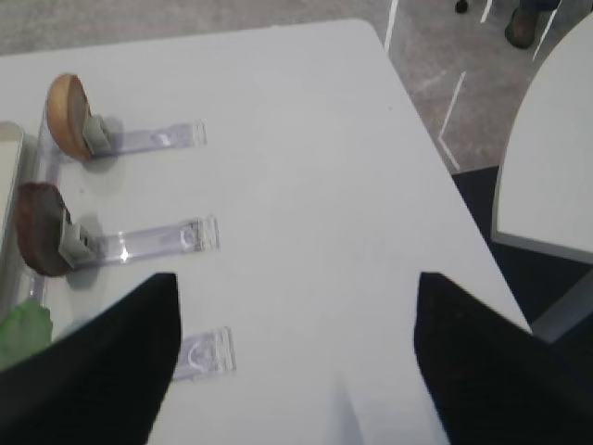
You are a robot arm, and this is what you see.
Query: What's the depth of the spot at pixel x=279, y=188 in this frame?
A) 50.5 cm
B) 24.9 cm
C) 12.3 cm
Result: A
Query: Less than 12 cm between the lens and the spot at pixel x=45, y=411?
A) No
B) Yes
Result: B
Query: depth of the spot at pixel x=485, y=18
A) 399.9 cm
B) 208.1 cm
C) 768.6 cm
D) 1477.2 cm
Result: B
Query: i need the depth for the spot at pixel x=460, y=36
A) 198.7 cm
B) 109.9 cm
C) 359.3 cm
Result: A
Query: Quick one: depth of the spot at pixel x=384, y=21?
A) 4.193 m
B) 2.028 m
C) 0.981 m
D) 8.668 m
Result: B
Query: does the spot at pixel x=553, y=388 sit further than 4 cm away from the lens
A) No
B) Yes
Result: B
